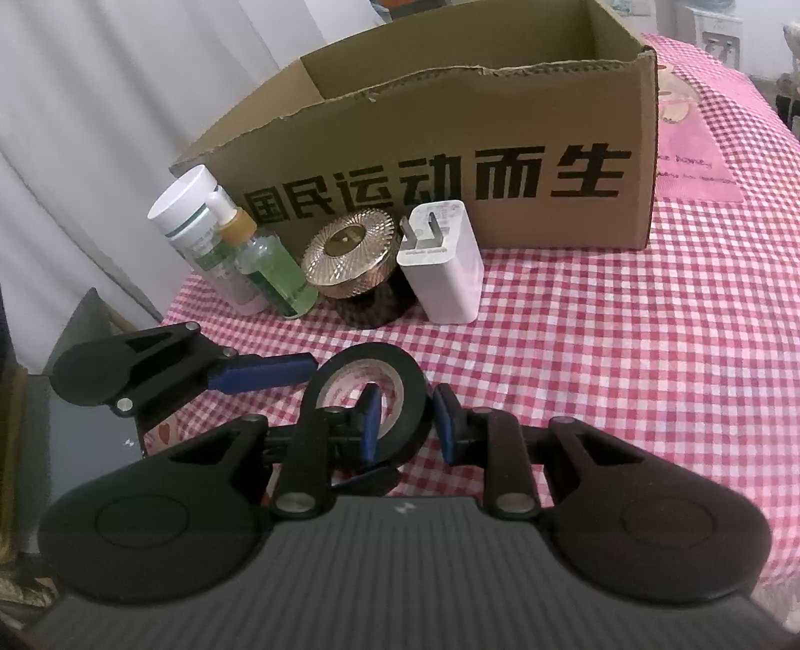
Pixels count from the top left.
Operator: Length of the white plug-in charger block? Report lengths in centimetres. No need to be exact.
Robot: 6 cm
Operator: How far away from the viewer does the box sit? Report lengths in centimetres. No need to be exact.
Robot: 13 cm
